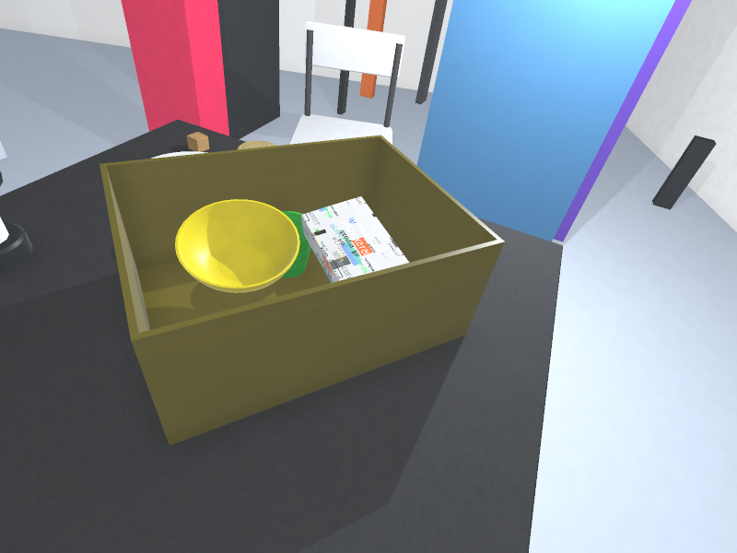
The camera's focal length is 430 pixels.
* **camera proximity the block at (198,142) vs the bowl at (237,245):** the bowl
* **camera proximity the surface at (343,342) vs the surface at (411,197):** the surface at (343,342)
* **camera proximity the surface at (554,364) vs the box at (350,240):** the box at (350,240)
* **camera proximity the surface at (303,341) vs the surface at (462,184):** the surface at (303,341)
* **camera proximity the surface at (239,231) vs the surface at (144,60):** the surface at (239,231)
* **straight-line distance the block at (198,142) to the bowl at (237,245):** 431 mm
